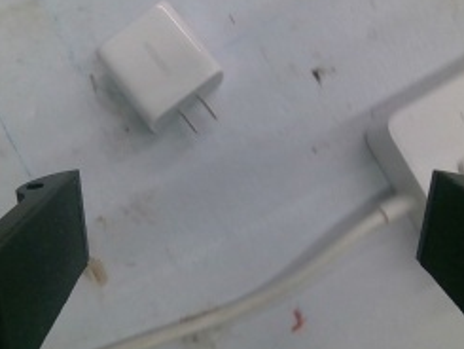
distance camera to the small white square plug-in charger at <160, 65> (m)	0.206
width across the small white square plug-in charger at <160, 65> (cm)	4.7
